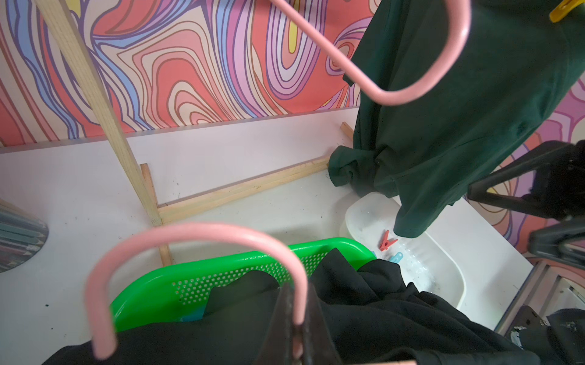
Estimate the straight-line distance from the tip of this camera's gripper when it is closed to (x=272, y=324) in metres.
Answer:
0.028

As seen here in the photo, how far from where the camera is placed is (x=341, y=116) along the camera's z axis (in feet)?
2.562

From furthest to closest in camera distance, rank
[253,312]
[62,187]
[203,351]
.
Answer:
[62,187]
[253,312]
[203,351]

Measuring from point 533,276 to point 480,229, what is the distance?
0.141m

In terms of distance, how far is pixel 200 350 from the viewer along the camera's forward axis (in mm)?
193

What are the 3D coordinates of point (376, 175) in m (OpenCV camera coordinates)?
(0.198, -0.008, 0.488)

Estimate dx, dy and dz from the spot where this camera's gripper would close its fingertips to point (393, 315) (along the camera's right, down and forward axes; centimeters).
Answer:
(10.1, 7.9, 11.2)

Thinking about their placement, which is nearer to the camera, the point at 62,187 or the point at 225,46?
the point at 62,187

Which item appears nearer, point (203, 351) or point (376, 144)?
point (203, 351)

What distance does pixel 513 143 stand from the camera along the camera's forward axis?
25.5 cm

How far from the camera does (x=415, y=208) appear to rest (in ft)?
1.148

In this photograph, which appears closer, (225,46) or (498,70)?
(498,70)

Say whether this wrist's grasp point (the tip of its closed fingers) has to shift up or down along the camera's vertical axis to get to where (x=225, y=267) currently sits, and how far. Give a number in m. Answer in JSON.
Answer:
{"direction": "down", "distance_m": 0.062}

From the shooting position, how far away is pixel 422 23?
0.385 metres

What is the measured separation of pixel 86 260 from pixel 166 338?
9.55 inches

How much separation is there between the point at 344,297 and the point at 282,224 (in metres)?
0.195

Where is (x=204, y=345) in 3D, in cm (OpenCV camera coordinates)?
(-8.6, 15.1, 19.7)

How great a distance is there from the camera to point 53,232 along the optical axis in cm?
33.5

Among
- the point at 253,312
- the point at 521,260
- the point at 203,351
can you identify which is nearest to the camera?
the point at 203,351

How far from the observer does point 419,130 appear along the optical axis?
0.383 m

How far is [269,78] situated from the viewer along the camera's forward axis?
2.008 feet

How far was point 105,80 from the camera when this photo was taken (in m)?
0.423

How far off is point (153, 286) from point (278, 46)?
572 mm

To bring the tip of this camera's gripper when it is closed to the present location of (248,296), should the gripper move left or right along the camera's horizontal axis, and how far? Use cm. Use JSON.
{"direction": "left", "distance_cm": 5.4}

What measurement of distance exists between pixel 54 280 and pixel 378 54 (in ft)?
2.384

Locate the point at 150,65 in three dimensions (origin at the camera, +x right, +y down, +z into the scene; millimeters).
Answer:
(-312, -233, 444)

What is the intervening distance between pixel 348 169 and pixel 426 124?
20.0cm
